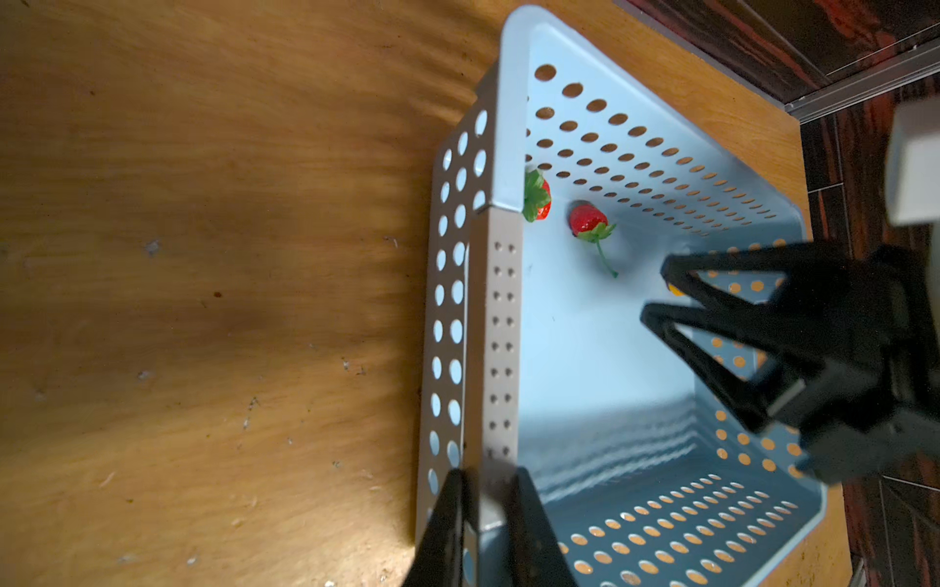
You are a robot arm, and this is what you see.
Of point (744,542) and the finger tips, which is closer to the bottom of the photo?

Point (744,542) is nearer the bottom of the photo than the finger tips.

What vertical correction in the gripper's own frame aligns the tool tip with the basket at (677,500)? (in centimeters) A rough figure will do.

The TCP, moving up or down in the gripper's frame to center on the basket at (677,500), needs to go 13 centimeters down.

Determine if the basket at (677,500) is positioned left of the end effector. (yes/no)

No.

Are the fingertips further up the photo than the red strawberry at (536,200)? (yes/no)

No.

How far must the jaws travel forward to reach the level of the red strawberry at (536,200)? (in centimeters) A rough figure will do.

Roughly 12 centimeters ahead of the tips.

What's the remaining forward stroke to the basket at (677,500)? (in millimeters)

I'd say 75 millimeters.

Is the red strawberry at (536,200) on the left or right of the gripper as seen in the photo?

My answer: right.

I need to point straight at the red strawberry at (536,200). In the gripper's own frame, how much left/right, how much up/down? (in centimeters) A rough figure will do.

The gripper should go 3 centimeters to the right and 5 centimeters up.

